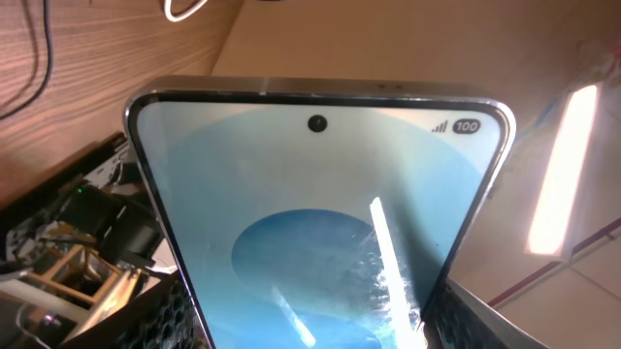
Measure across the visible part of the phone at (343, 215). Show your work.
True span ≈ 7.3 cm
Edges: (157, 211), (472, 218)
Span in pixels = √((472 − 157)² + (218 − 211)²) = 315 px
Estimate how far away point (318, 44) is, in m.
0.784
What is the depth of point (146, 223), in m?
0.440
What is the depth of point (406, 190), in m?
0.069
